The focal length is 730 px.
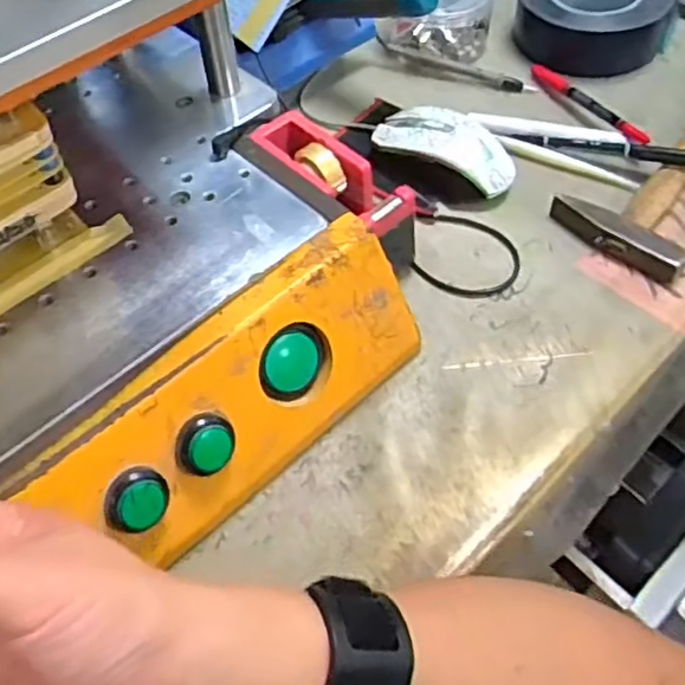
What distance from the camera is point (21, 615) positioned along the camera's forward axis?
0.741 ft

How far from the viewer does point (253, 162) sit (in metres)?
0.483

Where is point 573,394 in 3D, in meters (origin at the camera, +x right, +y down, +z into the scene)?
(0.139, 0.028, 0.472)

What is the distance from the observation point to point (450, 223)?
1.817 ft

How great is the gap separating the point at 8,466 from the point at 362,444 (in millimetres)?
201

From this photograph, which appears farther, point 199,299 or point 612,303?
point 612,303

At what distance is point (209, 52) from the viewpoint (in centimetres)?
49.9

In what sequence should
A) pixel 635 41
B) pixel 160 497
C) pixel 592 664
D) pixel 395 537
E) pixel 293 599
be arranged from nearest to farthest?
pixel 293 599 < pixel 592 664 < pixel 160 497 < pixel 395 537 < pixel 635 41

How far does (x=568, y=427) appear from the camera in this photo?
1.504ft

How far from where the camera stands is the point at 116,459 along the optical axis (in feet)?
1.259

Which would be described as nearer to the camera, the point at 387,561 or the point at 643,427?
the point at 387,561

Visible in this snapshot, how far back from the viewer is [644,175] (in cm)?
56.1

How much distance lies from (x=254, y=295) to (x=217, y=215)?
0.237ft

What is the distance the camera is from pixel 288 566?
0.424 meters

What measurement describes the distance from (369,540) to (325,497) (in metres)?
0.033

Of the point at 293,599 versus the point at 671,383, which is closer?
the point at 293,599

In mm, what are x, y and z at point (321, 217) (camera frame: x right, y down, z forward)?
(-14, -80, 450)

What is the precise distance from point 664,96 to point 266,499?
1.587 ft

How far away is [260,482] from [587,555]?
10.85 inches

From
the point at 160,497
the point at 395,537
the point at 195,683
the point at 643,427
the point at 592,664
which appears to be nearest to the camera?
the point at 195,683

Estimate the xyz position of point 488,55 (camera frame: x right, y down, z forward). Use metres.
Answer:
(0.141, -0.280, 0.682)

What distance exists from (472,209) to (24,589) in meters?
0.427

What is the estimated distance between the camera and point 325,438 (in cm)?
46.4
